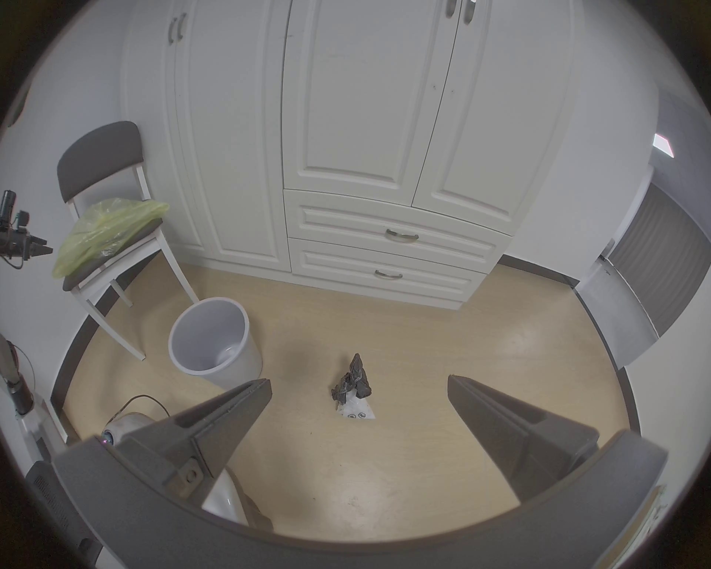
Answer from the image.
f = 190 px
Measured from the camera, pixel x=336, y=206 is 0.57 m away.
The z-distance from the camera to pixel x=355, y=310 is 0.81 m.
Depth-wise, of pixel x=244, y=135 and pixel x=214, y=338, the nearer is pixel x=244, y=135.
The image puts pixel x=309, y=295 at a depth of 0.84 m.
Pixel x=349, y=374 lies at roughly 0.50 m from the camera.
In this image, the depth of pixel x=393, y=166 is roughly 0.47 m.
